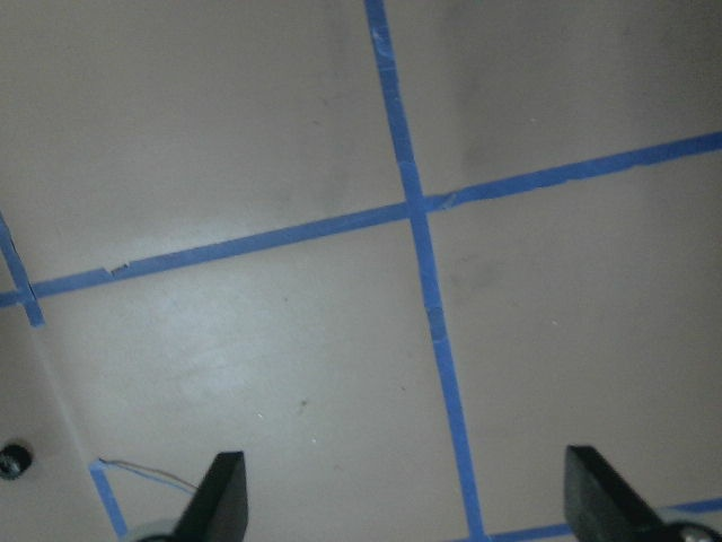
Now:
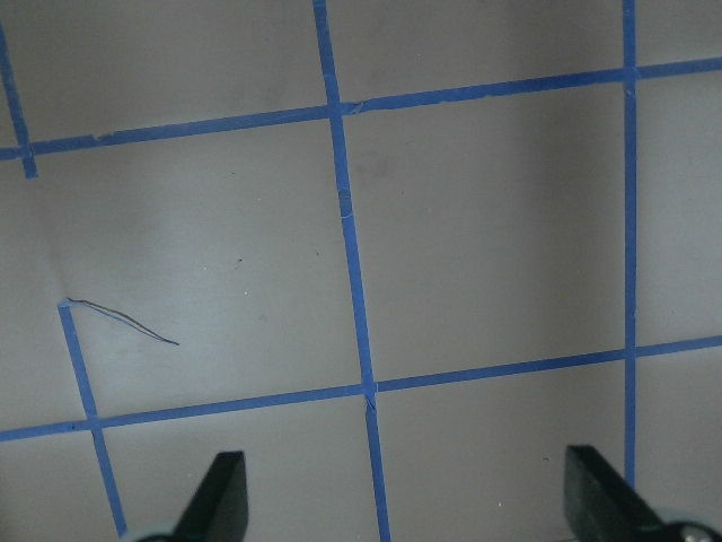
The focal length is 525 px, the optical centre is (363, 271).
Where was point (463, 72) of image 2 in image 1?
[596, 138]
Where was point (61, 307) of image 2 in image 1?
[93, 470]
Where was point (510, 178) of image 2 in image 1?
[667, 275]
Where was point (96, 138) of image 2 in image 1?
[109, 271]
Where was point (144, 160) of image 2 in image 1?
[172, 293]
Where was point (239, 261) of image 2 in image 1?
[304, 404]
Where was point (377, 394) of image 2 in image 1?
out of view
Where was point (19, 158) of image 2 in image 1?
[20, 303]
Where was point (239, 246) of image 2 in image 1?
[302, 387]
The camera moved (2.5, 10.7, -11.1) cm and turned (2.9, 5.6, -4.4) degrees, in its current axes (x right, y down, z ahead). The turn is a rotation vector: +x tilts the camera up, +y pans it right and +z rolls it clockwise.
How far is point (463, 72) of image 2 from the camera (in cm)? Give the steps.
Match in image 1: (596, 138)
Lens distortion: small
With the camera's turn undone = (596, 138) rotated by (-2.9, -5.6, 4.4) degrees = (543, 186)
Disparity in y = 186 − 72 = 114 px
Pixels from centre = 186 − 271 = -85 px
Depth = (focal length × move down − pixels from centre × move ahead) / disparity = (525 × 10.7 − (-85) × (-11.1)) / 114 = (5617.5 − 943.5) / 114 = 4674 / 114 = 41.0 cm
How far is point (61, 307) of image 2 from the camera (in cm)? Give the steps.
Match in image 1: (93, 470)
Lens distortion: small
With the camera's turn undone = (93, 470) rotated by (-2.9, -5.6, 4.4) degrees = (1, 489)
Disparity in y = 489 − 307 = 182 px
Pixels from centre = 489 − 271 = 218 px
Depth = (focal length × move down − pixels from centre × move ahead) / disparity = (525 × 10.7 − 218 × (-11.1)) / 182 = (5617.5 − (-2419.8)) / 182 = 8037.3 / 182 = 44.2 cm
